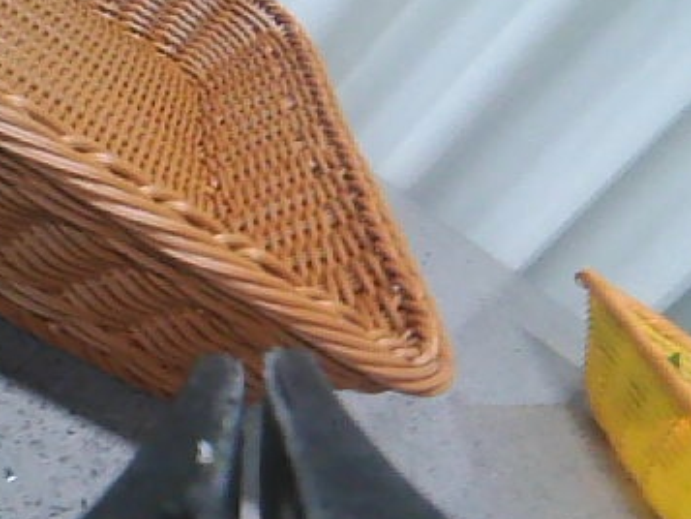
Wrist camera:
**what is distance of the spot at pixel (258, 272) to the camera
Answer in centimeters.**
21.5 cm

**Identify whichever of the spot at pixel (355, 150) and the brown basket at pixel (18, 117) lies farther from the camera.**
the spot at pixel (355, 150)

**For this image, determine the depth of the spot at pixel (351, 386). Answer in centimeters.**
25.0 cm

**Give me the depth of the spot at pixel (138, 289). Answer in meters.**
0.228 m

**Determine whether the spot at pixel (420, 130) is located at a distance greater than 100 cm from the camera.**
no

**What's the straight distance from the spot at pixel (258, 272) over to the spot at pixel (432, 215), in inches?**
21.0 in

